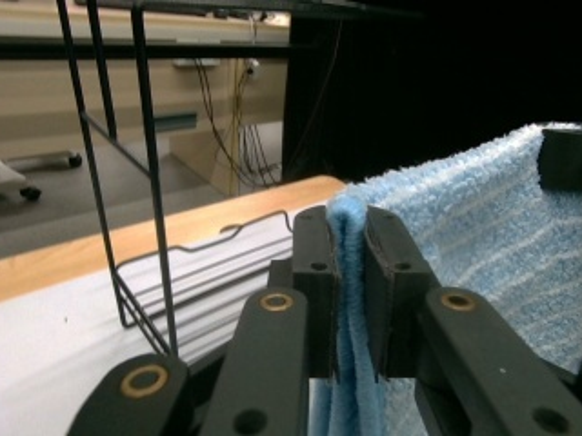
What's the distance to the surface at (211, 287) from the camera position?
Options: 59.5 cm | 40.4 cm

40.4 cm

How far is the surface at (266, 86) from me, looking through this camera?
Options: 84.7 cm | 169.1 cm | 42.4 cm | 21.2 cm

169.1 cm

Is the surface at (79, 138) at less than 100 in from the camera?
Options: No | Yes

Yes

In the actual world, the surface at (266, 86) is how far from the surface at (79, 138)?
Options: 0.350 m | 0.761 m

0.761 m

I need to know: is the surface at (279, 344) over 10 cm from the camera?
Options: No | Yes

No

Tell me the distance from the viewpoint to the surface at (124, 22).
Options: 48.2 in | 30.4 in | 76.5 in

48.2 in

